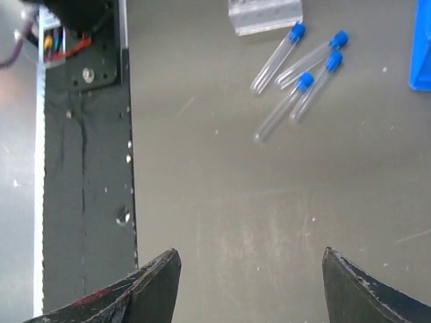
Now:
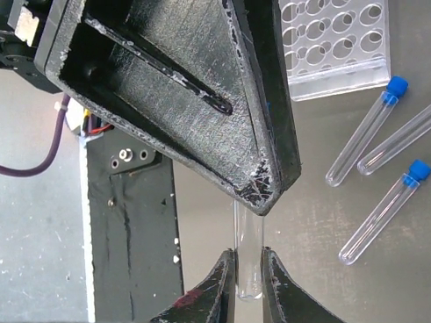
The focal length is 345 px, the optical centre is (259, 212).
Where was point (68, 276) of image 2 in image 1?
[16, 182]
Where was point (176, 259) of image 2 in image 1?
[129, 159]
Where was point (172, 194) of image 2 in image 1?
[128, 108]
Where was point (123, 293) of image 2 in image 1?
[75, 190]
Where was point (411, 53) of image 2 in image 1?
[310, 14]
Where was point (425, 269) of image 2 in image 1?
[317, 146]
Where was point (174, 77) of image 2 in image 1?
out of view
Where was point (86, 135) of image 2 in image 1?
[46, 62]
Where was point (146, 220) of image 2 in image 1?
[102, 129]
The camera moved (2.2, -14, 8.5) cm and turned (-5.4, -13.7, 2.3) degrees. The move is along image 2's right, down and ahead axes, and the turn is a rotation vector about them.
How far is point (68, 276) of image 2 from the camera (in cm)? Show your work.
Same point in image 1: (16, 182)
Lens distortion: small
With the camera's turn undone = (16, 182) rotated by (5.4, 13.7, -2.3) degrees = (120, 162)
Disparity in y = 162 − 276 = -114 px
Pixels from centre = 162 − 212 = -50 px
Depth = (focal length × move down − pixels from centre × move ahead) ÷ disparity = (345 × (-14) − (-50) × 8.5) ÷ (-114) = (-4830 − (-425)) ÷ (-114) = -4405 ÷ (-114) = 38.6 cm
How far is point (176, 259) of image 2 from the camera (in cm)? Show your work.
Same point in image 1: (129, 159)
Lens distortion: small
With the camera's turn undone = (129, 159) rotated by (5.4, 13.7, -2.3) degrees = (213, 133)
Disparity in y = 133 − 259 = -126 px
Pixels from centre = 133 − 212 = -79 px
Depth = (focal length × move down − pixels from centre × move ahead) ÷ disparity = (345 × (-14) − (-79) × 8.5) ÷ (-126) = (-4830 − (-671.5)) ÷ (-126) = -4158.5 ÷ (-126) = 33.0 cm
